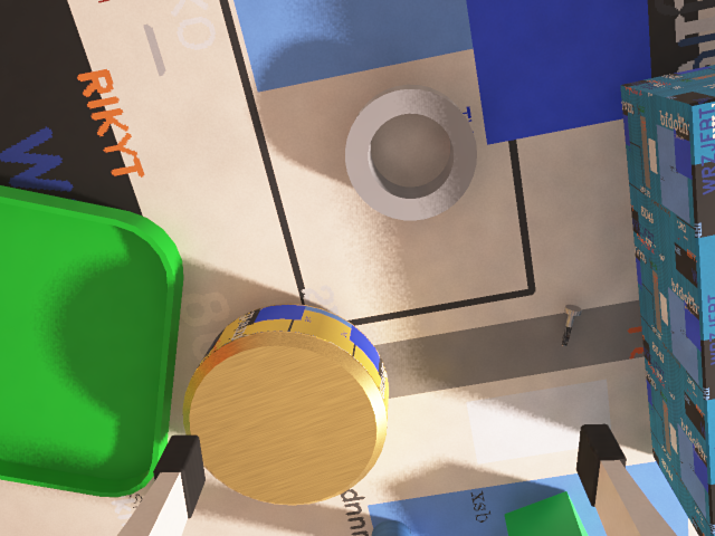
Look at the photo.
<question>Determine how far the end effector tips are from the can at x=289, y=405. In inches, please. Tell me briefly.</question>
<answer>My estimate: 3.8 inches.</answer>
<question>Please estimate the fingertips' distance from the roll of tape at x=423, y=194. In inches, please. Tell me briefly.</question>
<answer>Something like 4.3 inches.</answer>
<question>nearest to the jaws — the tray at x=48, y=338 or the spot at x=150, y=190? Tell me briefly.</question>
<answer>The spot at x=150, y=190 — that one's closer.</answer>
<question>Is the bolt at x=572, y=314 leftward or rightward of the gripper? Tell me briefly.</question>
<answer>The answer is right.</answer>
<question>how far the spot at x=362, y=377 from gripper fingers
In inches, please. Tell me briefly.</question>
<answer>Something like 3.3 inches.</answer>
<question>For alignment with the spot at x=43, y=307, is a rightward move of the end effector required? (yes/no)</question>
<answer>no</answer>
